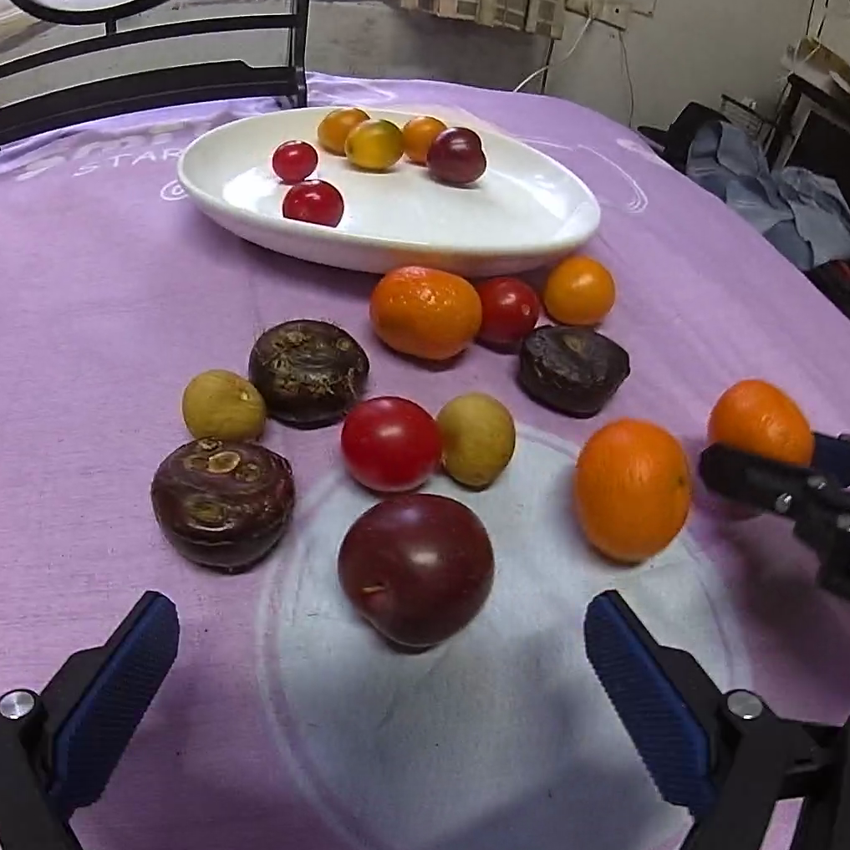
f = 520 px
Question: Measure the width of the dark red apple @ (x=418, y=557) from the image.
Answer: 0.037 meters

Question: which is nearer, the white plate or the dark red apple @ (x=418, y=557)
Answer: the dark red apple

